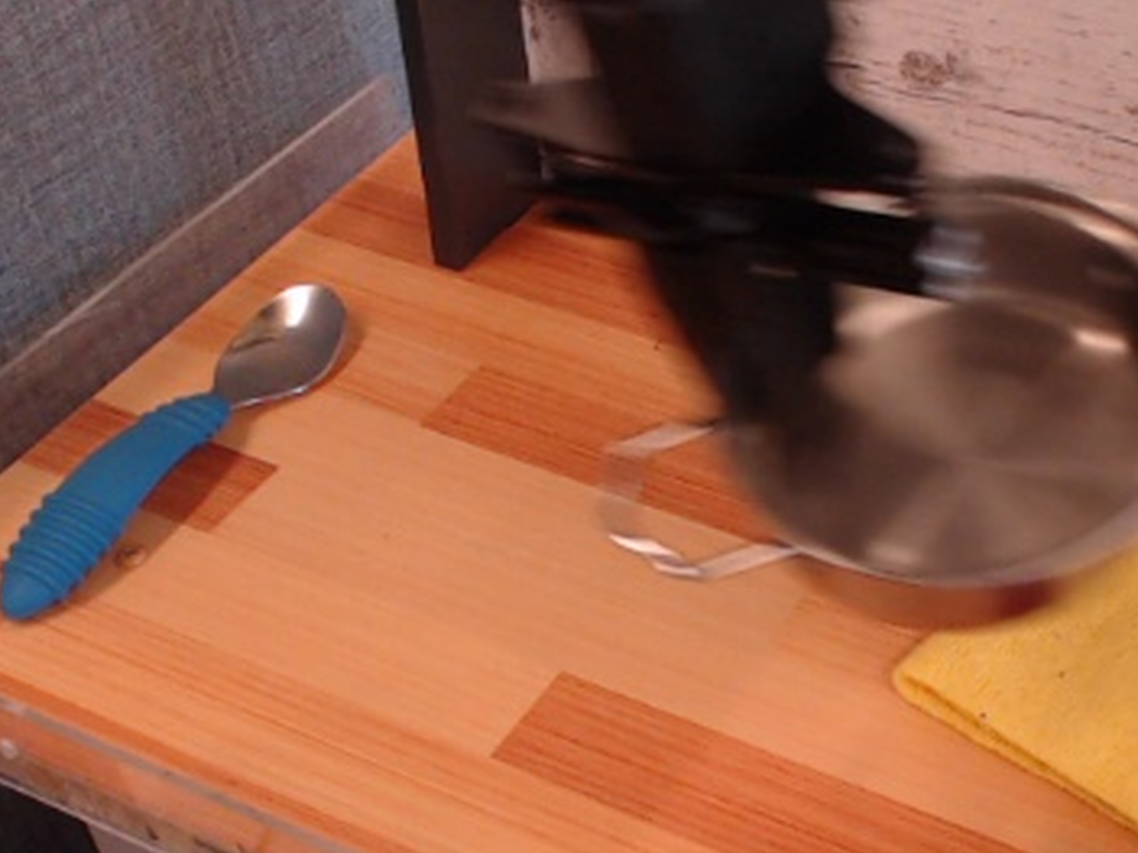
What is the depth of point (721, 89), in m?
0.363
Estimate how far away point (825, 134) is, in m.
0.364
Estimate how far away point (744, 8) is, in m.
0.363
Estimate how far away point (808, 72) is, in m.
0.380
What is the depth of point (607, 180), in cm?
40.9
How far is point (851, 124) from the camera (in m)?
0.364
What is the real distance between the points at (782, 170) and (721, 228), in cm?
3.4
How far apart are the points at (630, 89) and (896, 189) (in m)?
0.053
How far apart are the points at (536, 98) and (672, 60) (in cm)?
6.0
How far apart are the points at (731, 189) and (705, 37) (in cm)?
4.2
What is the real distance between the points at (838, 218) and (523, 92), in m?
0.078
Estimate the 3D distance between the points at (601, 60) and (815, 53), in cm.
4.5
